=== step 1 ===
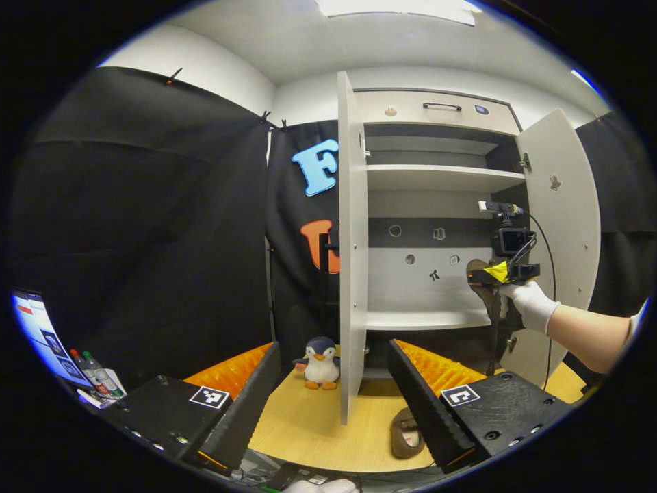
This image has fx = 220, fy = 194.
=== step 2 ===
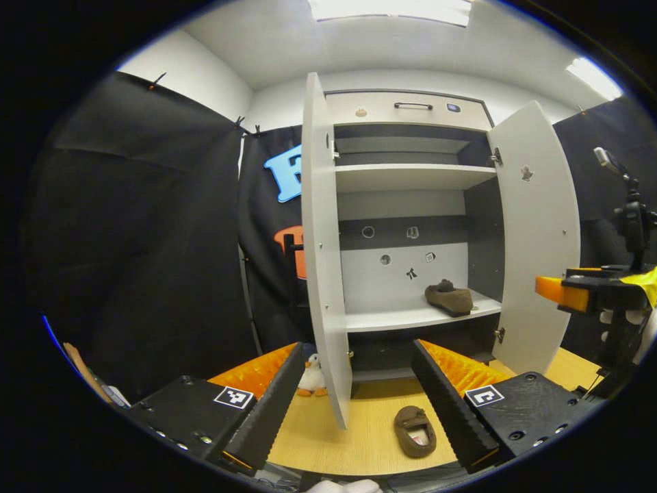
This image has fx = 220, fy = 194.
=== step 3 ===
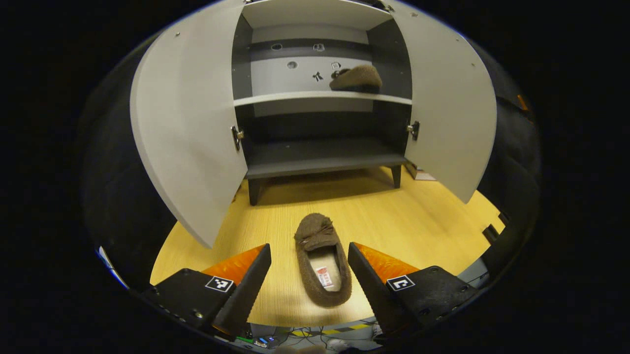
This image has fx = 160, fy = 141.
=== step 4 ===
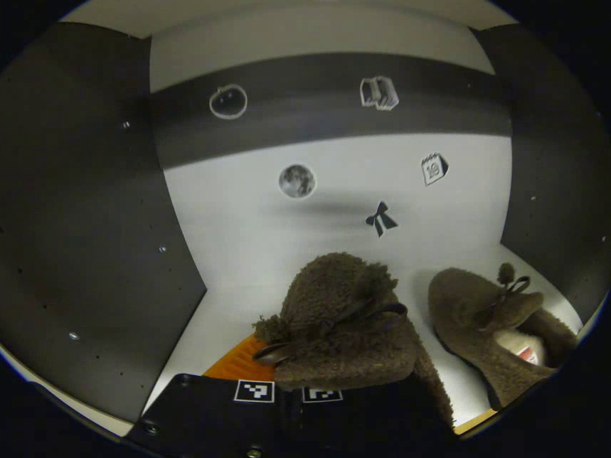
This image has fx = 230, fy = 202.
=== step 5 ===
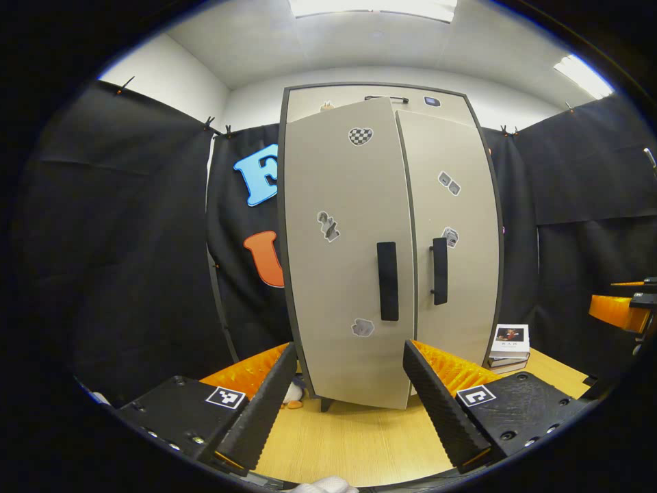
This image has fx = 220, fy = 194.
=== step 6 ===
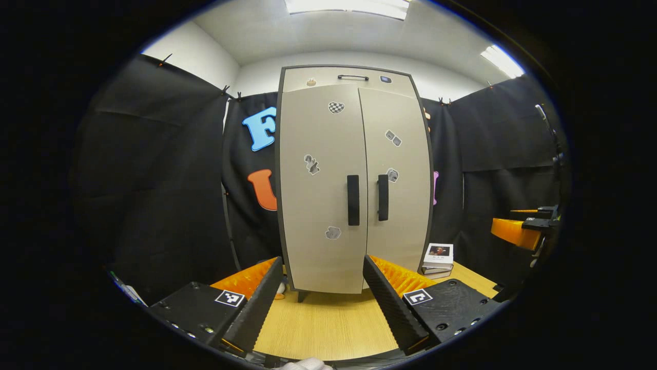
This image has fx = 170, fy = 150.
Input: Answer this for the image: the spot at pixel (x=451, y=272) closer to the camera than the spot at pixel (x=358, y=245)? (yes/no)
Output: no
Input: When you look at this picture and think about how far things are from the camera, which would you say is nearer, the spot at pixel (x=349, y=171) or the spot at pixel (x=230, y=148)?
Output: the spot at pixel (x=349, y=171)
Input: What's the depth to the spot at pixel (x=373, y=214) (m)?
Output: 0.386 m
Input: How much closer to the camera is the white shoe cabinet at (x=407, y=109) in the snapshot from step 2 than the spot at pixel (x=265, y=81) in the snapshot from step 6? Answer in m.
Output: 0.549 m
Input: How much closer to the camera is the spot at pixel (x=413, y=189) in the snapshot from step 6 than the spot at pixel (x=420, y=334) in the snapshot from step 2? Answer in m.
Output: 0.275 m
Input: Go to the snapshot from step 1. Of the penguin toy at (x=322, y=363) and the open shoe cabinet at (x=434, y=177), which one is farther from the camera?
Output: the penguin toy
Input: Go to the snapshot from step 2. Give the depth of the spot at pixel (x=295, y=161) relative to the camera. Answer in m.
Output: 1.018 m
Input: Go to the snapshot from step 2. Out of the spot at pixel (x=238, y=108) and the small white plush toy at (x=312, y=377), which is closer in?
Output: the small white plush toy at (x=312, y=377)
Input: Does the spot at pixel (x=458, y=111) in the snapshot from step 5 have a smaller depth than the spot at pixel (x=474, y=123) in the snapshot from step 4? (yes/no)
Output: no
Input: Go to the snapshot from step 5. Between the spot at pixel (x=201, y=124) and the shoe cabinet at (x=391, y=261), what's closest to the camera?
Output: the shoe cabinet at (x=391, y=261)
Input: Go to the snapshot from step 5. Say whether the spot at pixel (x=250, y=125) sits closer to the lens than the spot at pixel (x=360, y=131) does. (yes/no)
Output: no
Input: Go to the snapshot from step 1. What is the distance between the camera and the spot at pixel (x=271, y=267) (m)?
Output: 1.101 m
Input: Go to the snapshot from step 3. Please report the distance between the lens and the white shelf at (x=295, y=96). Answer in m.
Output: 0.269 m
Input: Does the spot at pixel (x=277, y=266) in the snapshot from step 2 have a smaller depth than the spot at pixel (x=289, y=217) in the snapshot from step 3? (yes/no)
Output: no
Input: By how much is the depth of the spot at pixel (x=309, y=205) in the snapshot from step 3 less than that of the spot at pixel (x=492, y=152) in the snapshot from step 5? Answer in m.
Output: 0.420 m
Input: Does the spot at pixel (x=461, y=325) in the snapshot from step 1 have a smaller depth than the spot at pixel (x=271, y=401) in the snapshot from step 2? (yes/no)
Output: no
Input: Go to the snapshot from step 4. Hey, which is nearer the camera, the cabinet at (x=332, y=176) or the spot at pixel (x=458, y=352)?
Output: the spot at pixel (x=458, y=352)
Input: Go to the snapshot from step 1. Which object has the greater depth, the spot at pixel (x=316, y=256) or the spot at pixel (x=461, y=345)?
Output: the spot at pixel (x=316, y=256)
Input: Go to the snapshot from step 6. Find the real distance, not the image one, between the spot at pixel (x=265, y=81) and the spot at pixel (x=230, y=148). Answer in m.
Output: 0.727 m
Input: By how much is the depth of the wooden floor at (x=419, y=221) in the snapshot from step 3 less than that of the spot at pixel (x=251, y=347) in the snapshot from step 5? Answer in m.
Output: 0.675 m
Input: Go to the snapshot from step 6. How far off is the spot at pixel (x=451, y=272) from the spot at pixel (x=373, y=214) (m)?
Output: 0.701 m
